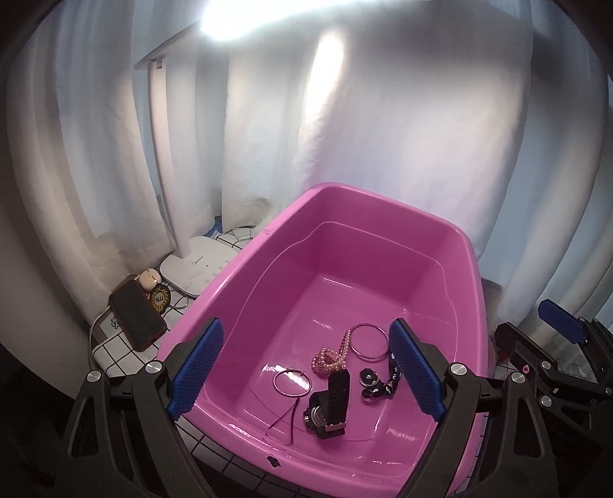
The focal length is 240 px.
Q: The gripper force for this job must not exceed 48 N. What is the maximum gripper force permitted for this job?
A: 48 N
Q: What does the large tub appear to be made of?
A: The tub appears to be made of plastic.
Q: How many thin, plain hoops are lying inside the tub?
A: There are two thin hoops inside the tub.
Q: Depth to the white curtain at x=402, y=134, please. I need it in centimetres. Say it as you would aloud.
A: thirty-one centimetres
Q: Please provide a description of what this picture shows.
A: A pink tub holding a beaded necklace, thin hoops and dark watch-like items stands on a white gridded surface, with a lit desk lamp and pale curtains behind it and black gripper arms with blue pads in front.
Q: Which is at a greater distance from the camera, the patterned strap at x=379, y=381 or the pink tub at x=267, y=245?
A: the patterned strap
